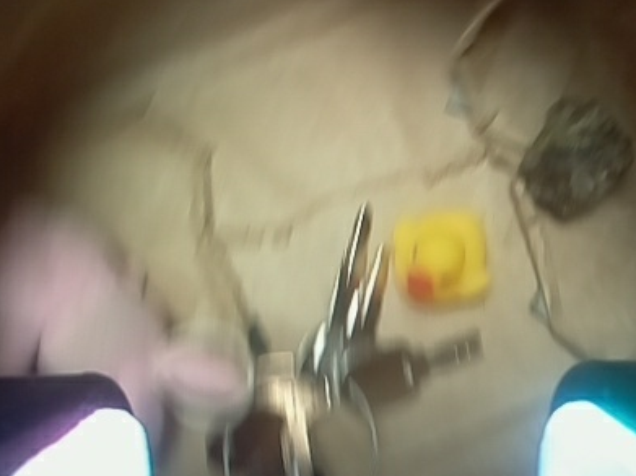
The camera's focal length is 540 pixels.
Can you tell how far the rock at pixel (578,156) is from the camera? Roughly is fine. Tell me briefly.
Looks like 17 cm.
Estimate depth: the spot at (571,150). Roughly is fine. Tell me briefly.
Somewhere near 17 cm.
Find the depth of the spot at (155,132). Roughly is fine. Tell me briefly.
Close to 20 cm.
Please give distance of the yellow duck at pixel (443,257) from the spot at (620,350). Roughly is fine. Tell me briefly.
They're about 7 cm apart.
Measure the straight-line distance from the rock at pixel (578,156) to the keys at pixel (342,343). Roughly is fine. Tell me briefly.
Estimated: 10 cm.
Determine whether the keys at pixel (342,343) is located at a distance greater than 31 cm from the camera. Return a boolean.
false
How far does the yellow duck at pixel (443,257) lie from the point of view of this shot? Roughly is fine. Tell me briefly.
Looks like 17 cm.
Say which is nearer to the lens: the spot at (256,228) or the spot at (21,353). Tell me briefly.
The spot at (21,353) is closest.
